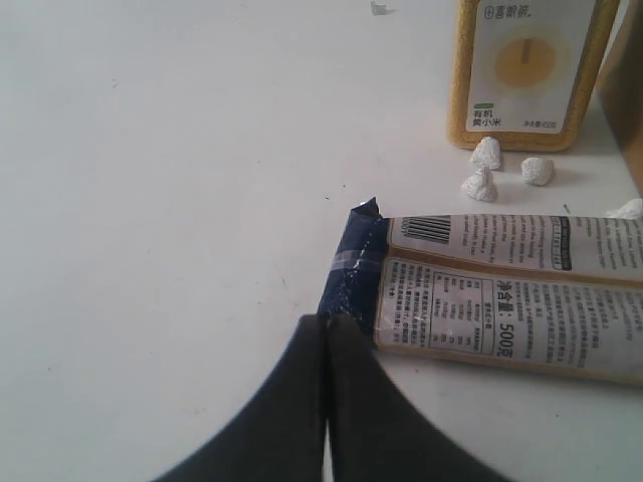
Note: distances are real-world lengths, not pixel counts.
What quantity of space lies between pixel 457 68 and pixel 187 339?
21.4 centimetres

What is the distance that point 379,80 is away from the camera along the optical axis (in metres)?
0.405

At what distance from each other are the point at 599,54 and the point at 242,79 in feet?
0.899

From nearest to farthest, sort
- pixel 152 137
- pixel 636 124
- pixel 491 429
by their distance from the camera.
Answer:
1. pixel 491 429
2. pixel 636 124
3. pixel 152 137

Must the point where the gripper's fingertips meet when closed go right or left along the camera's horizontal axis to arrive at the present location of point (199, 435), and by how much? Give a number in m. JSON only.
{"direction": "left", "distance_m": 0.054}

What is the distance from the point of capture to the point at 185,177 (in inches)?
13.56

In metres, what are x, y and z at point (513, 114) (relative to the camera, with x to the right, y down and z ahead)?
(0.118, -0.063, 0.303)

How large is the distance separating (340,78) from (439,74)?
81mm

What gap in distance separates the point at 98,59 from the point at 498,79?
0.387 metres

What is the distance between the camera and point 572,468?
0.191m

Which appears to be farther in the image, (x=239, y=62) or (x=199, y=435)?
(x=239, y=62)

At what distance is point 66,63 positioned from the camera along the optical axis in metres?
0.492

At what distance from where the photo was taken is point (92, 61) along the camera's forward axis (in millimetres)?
489

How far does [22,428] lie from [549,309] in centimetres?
23.9

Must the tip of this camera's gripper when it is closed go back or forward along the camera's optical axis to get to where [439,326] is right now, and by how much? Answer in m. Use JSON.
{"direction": "forward", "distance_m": 0.092}

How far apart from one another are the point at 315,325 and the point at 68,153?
0.342 meters

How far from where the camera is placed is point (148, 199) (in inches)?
13.08

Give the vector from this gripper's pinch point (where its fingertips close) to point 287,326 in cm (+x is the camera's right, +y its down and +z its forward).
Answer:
(-1.8, 2.3, 13.0)

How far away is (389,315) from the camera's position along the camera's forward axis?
0.218m

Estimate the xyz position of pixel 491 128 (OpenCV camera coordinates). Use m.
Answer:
(0.108, -0.057, 0.312)

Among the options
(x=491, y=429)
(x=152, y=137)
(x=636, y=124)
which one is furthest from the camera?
(x=152, y=137)

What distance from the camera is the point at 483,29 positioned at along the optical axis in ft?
0.890

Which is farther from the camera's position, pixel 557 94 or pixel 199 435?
pixel 557 94

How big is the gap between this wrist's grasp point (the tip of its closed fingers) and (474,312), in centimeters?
11.1

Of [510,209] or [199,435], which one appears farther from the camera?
[510,209]

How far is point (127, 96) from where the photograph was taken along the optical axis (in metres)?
0.433

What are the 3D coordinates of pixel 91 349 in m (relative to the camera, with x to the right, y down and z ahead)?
(-0.116, 0.067, 0.253)
